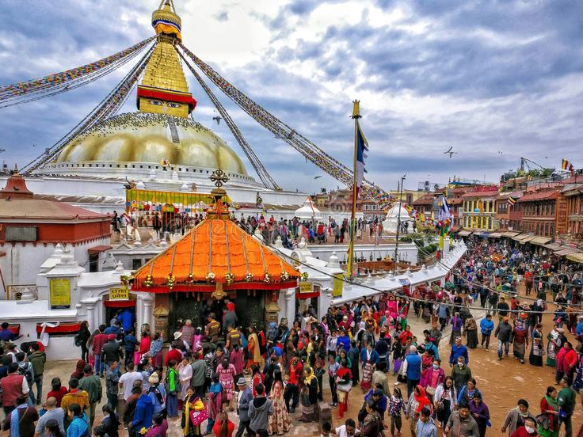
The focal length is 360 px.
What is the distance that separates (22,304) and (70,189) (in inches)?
635

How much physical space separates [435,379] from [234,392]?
3808 mm

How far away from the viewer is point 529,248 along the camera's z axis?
3554 cm

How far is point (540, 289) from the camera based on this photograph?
16.7 m

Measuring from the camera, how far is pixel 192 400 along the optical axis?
5561mm

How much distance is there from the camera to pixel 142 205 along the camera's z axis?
16368 mm

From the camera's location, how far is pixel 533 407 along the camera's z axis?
7.92 metres

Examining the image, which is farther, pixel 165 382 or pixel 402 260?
pixel 402 260

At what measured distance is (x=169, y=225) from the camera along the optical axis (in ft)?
59.1

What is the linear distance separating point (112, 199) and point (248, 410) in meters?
19.8

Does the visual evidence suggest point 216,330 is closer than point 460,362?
No

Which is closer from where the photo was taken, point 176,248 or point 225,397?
point 225,397

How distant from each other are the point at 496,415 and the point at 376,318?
4.15 m

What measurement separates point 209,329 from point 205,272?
5.12 ft

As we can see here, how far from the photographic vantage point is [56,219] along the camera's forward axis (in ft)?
40.4

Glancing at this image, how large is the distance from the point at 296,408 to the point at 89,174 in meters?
25.4

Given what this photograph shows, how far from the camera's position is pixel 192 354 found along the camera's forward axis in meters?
7.38

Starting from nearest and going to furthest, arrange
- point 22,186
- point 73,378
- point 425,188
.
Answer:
point 73,378, point 22,186, point 425,188

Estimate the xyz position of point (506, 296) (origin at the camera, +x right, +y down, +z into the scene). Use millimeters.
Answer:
(9981, 3628, 16673)

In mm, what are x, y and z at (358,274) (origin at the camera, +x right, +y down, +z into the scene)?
(3089, 2585, 16673)

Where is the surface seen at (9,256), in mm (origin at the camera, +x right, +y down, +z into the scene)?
(-9136, 1224, 11823)

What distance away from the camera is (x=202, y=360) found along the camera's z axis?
22.1ft

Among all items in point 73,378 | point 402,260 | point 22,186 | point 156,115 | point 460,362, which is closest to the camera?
point 73,378
